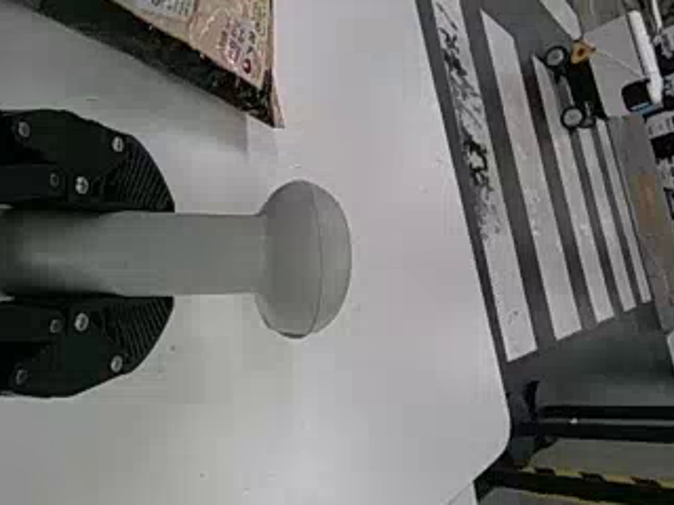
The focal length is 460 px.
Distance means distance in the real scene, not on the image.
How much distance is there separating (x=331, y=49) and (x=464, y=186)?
2.04 meters

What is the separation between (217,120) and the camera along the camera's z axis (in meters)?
0.30

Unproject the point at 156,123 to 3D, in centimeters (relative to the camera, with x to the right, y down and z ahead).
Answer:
(-10.7, -7.7, 26.4)

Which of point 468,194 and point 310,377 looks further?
point 468,194

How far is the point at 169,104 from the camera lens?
0.27 m

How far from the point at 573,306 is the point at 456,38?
1940mm

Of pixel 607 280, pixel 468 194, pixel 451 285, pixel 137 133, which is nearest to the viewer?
pixel 137 133

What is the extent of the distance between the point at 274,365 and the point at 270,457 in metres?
0.06

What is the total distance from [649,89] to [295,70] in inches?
169.26

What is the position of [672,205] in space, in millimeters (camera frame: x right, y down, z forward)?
(5873, -832, 8219)

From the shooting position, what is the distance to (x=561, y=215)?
347.0 cm

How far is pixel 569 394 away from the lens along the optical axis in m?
2.80

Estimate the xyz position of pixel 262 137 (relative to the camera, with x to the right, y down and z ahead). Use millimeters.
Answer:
(-54, -82, 326)

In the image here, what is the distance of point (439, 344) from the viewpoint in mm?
440

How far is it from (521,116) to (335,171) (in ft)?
10.82

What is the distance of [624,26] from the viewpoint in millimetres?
3724

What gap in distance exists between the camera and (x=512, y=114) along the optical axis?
316.3 cm

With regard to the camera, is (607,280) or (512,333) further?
(607,280)

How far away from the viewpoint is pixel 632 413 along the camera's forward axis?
2149 mm

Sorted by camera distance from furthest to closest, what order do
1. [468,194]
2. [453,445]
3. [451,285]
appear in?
[468,194], [451,285], [453,445]

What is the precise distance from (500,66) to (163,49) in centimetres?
338.0

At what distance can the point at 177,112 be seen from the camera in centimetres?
27.7

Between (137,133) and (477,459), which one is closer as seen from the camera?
(137,133)
